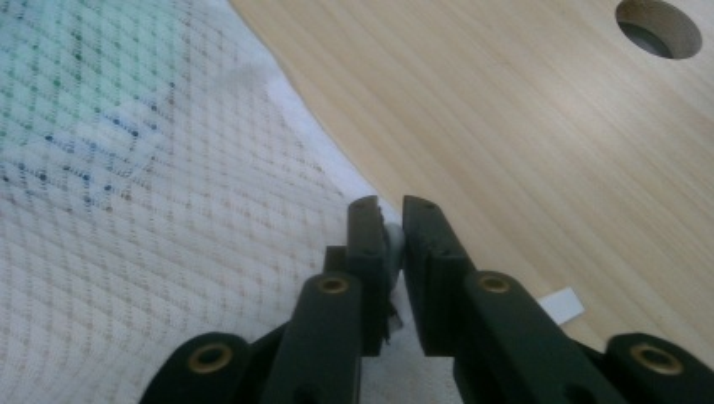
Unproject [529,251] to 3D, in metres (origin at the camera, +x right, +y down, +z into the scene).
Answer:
(0.070, 0.020, 0.147)

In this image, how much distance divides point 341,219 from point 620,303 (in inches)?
4.48

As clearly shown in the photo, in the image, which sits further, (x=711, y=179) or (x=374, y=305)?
(x=711, y=179)

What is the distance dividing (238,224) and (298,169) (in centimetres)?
3.3

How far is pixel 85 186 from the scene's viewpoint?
0.449ft

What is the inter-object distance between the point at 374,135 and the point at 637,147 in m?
0.125

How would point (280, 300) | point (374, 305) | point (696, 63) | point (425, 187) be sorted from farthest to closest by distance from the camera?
1. point (696, 63)
2. point (425, 187)
3. point (280, 300)
4. point (374, 305)

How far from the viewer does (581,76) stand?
0.185 meters

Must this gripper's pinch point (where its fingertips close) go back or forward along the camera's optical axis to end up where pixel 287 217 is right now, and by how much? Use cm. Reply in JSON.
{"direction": "forward", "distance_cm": 2.8}

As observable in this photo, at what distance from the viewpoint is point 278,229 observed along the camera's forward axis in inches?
5.43

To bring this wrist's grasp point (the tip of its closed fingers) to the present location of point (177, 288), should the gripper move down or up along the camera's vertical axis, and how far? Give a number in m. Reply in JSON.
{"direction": "down", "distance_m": 0.022}

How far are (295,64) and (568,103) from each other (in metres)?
0.133

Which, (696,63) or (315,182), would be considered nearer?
(315,182)

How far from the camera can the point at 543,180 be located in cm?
16.0

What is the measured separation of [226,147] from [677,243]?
0.193 metres

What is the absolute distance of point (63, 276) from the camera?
127mm

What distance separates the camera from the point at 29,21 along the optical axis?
14.0 cm

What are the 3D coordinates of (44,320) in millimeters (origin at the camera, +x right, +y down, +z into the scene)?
(-104, 39, 121)

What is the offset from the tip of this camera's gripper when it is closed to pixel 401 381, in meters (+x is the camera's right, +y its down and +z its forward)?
(0.006, 0.051, 0.009)

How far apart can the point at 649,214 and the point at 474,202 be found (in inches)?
3.08

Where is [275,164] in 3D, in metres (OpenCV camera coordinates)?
(-0.033, -0.016, 0.149)

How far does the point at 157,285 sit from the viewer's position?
0.128 metres

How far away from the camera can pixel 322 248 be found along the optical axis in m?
0.135

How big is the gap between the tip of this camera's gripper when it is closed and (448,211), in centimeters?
4.8

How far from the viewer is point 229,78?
0.159 meters

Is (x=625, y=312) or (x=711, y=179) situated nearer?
(x=625, y=312)

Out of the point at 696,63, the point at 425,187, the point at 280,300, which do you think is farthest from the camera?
the point at 696,63
